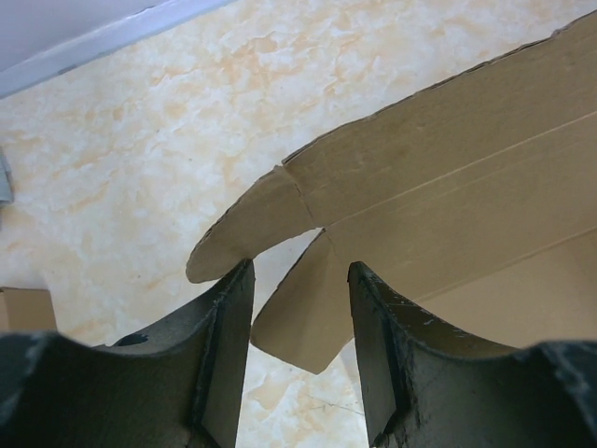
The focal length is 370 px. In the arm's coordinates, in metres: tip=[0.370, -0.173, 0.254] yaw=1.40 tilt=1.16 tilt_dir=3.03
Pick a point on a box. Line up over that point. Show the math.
Box: at (25, 308)
Going straight down, the gripper lands at: (338, 308)
Gap right in the image ≈ -0.312 m
Gap up in the image ≈ -0.002 m
Image right, in the arm's axes = (cos(yaw), sin(yaw)) = (cos(1.40), sin(1.40)) = (0.170, 0.985)
Image up, in the arm's axes = (-sin(yaw), cos(yaw)) = (-0.985, 0.170)
Move = gap right × image right + gap up × image up = -0.312 × (0.170, 0.985) + (-0.002) × (-0.985, 0.170) = (-0.051, -0.308) m
Goal = tip + move = (0.370, -0.173) + (-0.051, -0.308) = (0.319, -0.481) m
Length of the move = √((-0.051)² + (-0.308)²) = 0.312 m
Lined up before moving (within 0.02 m)? 0.312 ≥ 0.02, so no
